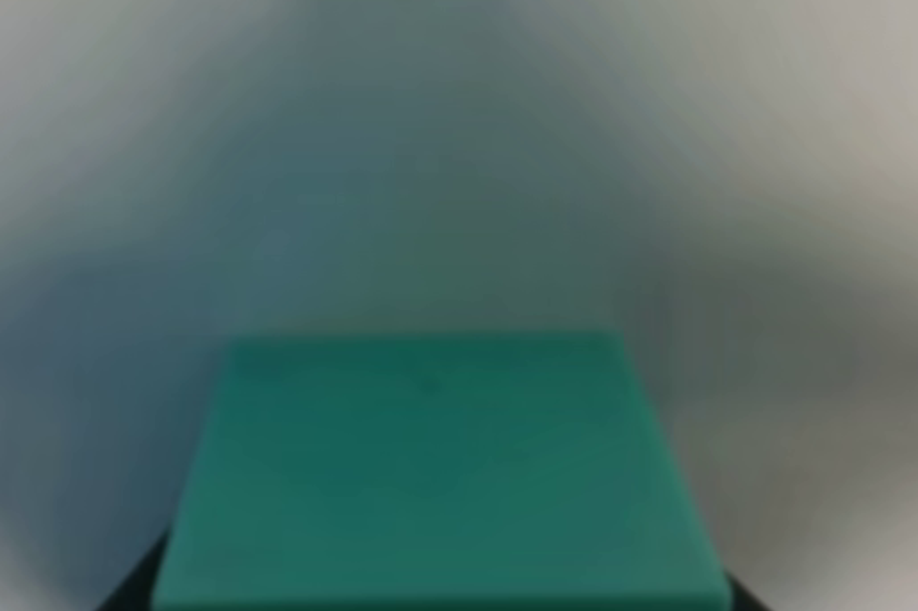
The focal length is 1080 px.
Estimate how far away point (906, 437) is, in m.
0.106
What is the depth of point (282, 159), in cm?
9.6
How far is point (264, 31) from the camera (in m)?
0.092
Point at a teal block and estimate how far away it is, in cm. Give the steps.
Position in the image: (437, 521)
Endpoints: (177, 521), (697, 521)
Apparent size = 697 − 177 = 520 px
Actual size ≈ 4.0 cm
Distance = focal length × actual size / apparent size = 1080 × 4.0 / 520 = 8.3 cm
